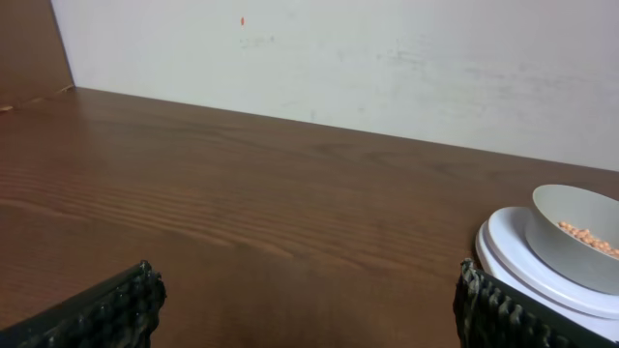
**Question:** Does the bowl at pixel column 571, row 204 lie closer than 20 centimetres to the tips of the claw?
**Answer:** No

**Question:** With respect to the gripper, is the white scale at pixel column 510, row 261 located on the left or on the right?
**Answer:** Right

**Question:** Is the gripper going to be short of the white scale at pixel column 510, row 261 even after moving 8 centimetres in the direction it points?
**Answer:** Yes

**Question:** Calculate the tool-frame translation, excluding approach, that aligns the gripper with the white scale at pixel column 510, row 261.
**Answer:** 18.8 centimetres to the right / 13.1 centimetres down

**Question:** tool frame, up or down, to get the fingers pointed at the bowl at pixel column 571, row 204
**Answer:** Down

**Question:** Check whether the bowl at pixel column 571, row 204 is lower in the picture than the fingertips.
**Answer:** No

